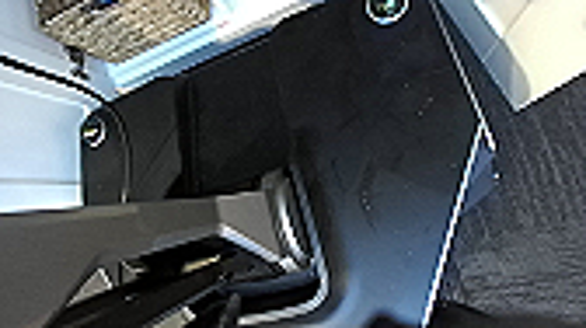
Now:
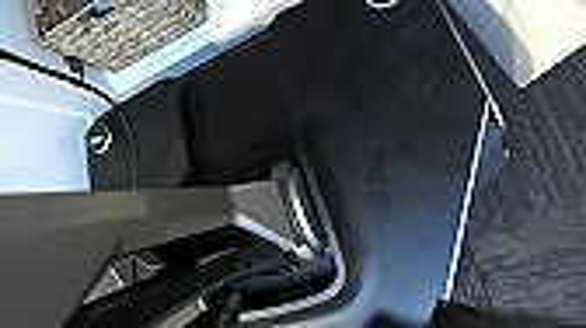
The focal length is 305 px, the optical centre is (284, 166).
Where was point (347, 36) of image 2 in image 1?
[347, 49]
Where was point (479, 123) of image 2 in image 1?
[470, 147]
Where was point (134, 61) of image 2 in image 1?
[135, 54]
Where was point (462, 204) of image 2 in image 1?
[448, 225]
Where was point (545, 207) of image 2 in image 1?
[533, 230]
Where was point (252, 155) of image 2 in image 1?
[246, 160]
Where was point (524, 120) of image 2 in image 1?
[518, 141]
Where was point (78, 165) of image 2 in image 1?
[71, 156]
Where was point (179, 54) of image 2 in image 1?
[181, 50]
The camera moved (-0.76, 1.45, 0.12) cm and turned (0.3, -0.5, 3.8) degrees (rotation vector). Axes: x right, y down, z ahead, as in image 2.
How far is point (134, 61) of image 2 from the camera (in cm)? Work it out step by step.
Match in image 1: (135, 54)
Lens distortion: small
Without the rotation = (135, 54) rotated by (-0.3, 0.5, -3.8) degrees = (132, 66)
Disparity in y = 66 - 61 = 5 px, too small to triangulate
Depth ≈ 78.8 cm
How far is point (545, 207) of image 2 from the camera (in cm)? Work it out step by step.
Match in image 1: (533, 230)
Lens distortion: small
Without the rotation = (533, 230) rotated by (-0.3, 0.5, -3.8) degrees = (542, 215)
Disparity in y = 215 - 207 = 8 px, too small to triangulate
Depth ≈ 55.9 cm
